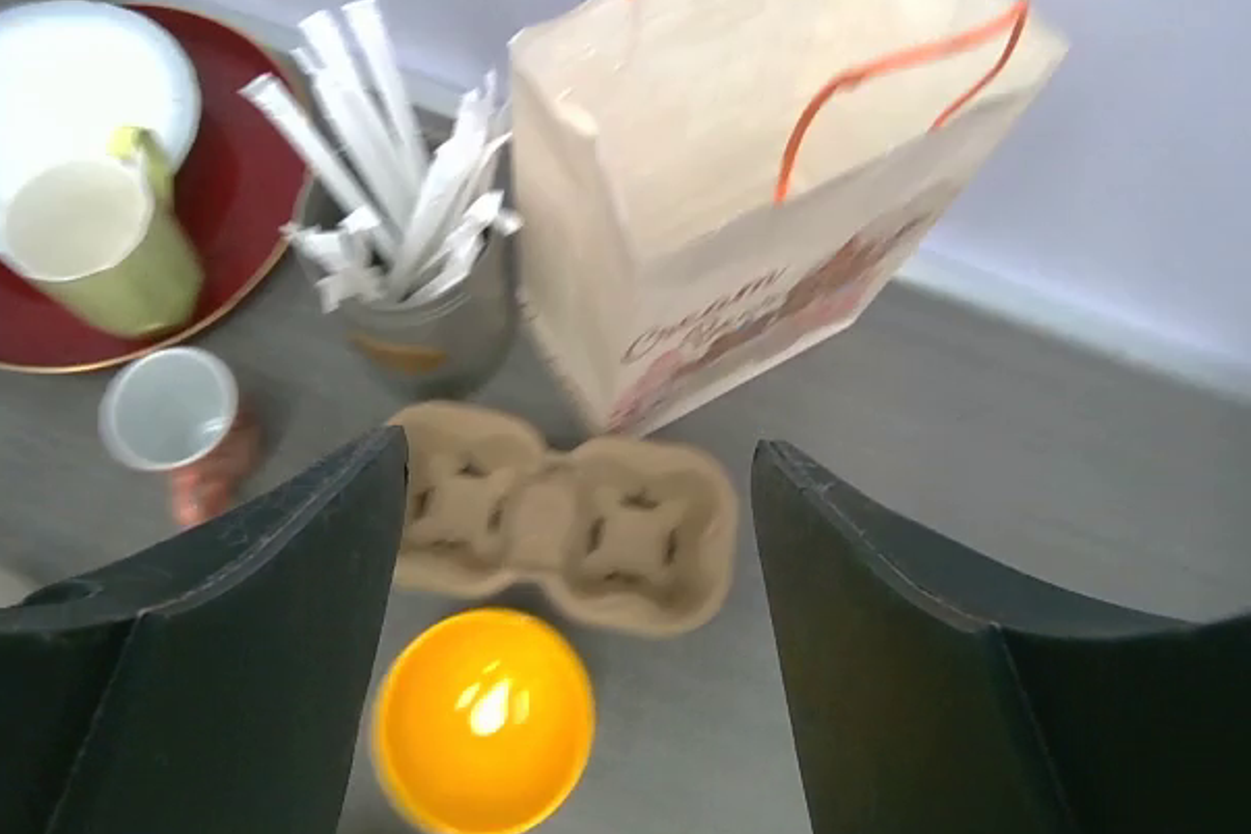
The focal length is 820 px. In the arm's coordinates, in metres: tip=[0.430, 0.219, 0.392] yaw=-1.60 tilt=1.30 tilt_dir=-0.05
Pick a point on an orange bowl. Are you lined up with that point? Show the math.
Orange bowl: at (484, 723)
Going straight down, the gripper lands at: (549, 631)
Gap right in the image ≈ -0.035 m
Gap up in the image ≈ -0.046 m
Image right, in the arm's axes = (cos(yaw), sin(yaw)) = (cos(-1.60), sin(-1.60)) = (-0.029, -1.000)
Image up, in the arm's axes = (-sin(yaw), cos(yaw)) = (1.000, -0.029)
Move = gap right × image right + gap up × image up = -0.035 × (-0.029, -1.000) + (-0.046) × (1.000, -0.029) = (-0.045, 0.036) m
Target = tip + move = (0.430, 0.219) + (-0.045, 0.036) = (0.385, 0.255) m
Length of the move = √((-0.045)² + 0.036²) = 0.058 m
Lined up (within 0.02 m)? 0.058 ≥ 0.02, so no
